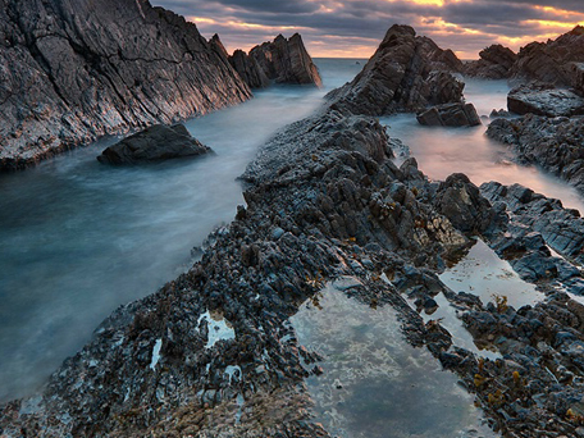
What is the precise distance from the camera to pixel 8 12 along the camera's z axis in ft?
119

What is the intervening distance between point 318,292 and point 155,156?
24882 millimetres

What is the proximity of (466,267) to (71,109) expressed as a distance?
32.3m

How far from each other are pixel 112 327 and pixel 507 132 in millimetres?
35378

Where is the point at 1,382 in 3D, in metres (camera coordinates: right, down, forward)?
(-6.31, 3.74, 13.06)

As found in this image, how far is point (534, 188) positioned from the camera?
979 inches

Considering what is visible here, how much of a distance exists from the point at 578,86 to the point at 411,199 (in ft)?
159

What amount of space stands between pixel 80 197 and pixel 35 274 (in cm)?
947

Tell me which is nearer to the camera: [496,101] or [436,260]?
[436,260]

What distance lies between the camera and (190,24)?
57002 millimetres

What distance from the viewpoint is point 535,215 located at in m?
18.4

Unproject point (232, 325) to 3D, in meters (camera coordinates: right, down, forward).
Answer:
(-1.15, 2.47, 11.54)

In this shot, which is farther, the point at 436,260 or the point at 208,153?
the point at 208,153

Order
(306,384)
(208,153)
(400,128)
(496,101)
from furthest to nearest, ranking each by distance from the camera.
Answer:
(496,101) → (400,128) → (208,153) → (306,384)

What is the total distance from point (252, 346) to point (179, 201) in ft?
57.7

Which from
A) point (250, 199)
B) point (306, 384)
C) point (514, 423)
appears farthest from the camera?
point (250, 199)

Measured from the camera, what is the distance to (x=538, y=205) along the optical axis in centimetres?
1899

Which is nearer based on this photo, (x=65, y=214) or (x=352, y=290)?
(x=352, y=290)

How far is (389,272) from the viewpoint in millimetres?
13620

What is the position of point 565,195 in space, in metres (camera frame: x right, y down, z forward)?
(15.89, -1.36, 22.98)

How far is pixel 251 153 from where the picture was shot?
37664 millimetres

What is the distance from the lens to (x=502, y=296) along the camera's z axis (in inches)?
487

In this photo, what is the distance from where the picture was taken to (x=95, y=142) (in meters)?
37.8
